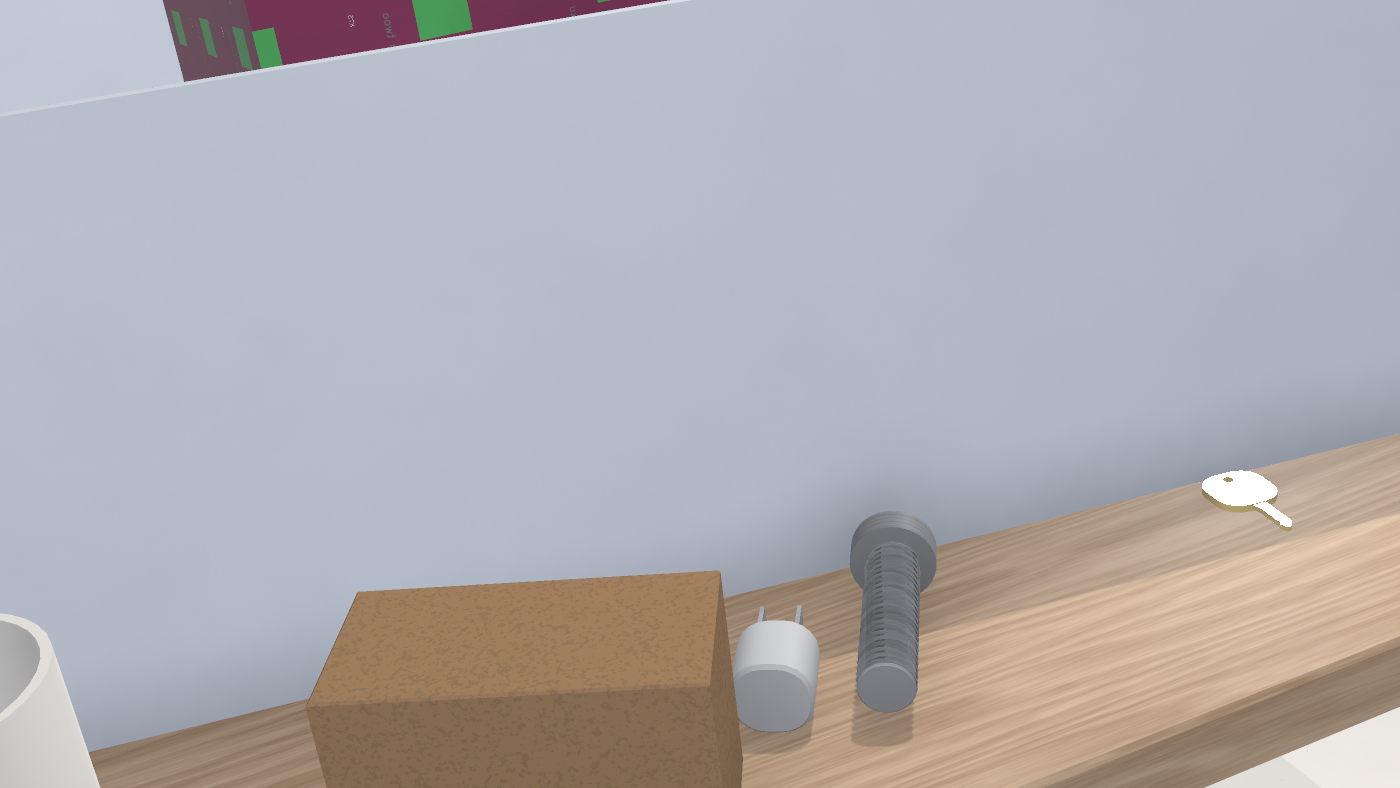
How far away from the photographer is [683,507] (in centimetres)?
58.3

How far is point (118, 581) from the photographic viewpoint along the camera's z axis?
0.538 m

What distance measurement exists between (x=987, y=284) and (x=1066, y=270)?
3.1cm

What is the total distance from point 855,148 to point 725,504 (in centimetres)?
13.6

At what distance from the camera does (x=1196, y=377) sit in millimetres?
620

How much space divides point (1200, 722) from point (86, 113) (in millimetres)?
387

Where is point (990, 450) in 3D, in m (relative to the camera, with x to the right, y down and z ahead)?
(0.109, 0.021, 0.609)

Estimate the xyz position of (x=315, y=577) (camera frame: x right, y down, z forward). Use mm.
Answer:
(-132, 63, 556)

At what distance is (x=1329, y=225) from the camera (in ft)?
1.997

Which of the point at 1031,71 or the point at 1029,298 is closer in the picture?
the point at 1031,71

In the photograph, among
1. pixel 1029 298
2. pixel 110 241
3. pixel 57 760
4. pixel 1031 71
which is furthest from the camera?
pixel 1029 298

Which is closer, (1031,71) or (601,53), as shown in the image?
(601,53)

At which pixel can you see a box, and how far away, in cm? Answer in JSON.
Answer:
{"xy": [532, 687], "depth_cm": 44.2}

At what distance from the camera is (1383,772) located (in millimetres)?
1496

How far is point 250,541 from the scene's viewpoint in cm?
54.4

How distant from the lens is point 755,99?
0.529 metres

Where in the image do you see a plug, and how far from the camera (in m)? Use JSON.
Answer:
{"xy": [776, 674], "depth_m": 0.517}

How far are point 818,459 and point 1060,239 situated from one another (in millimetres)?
117

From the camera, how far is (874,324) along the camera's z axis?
0.574 meters
